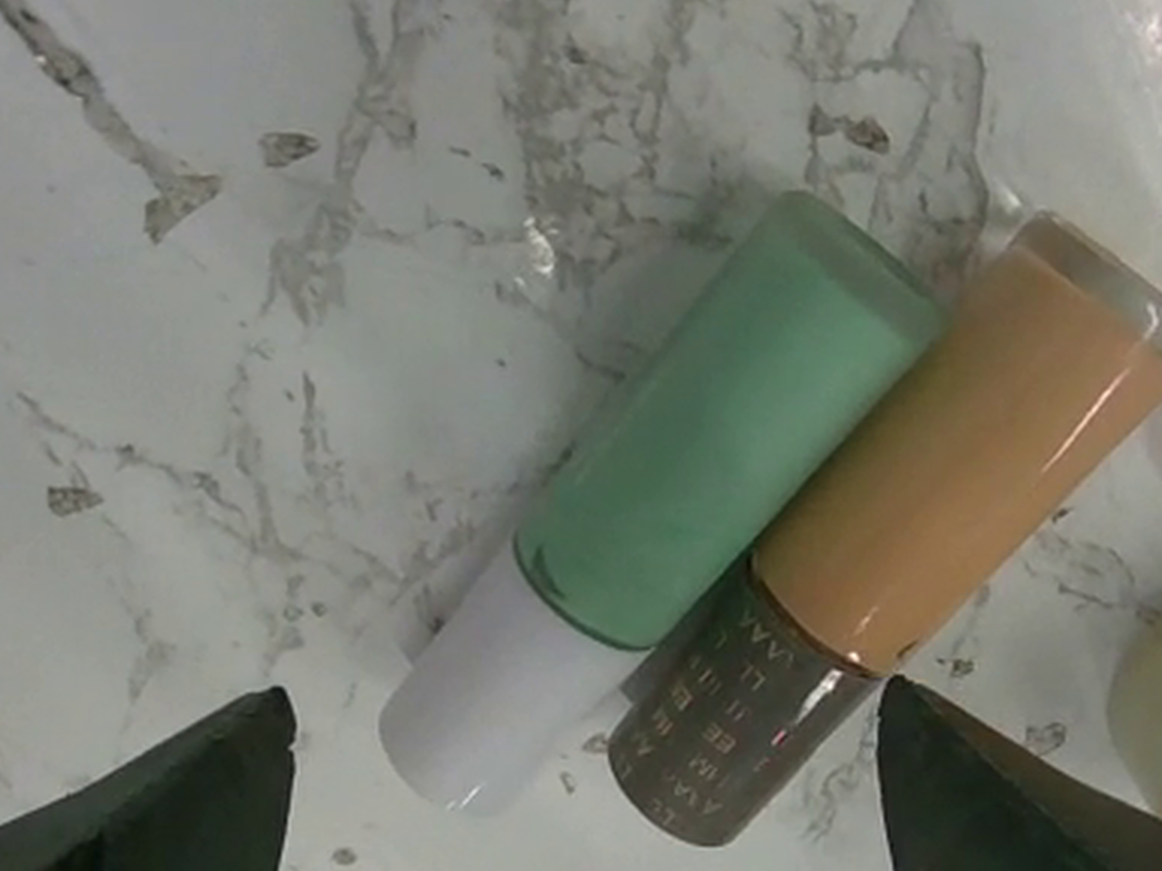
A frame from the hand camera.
Determine the length of the mint-green tube at column 809, row 322. Reply in plain English.
7.3 cm end to end.
Planning a pinch grasp: is the mint-green tube at column 809, row 322 narrower than the 4 cm finger gap? Reply YES or NO.
YES
Compute the depth of the mint-green tube at column 809, row 322 in camera coordinates. Reply in plain English.
It's about 16.8 cm away.
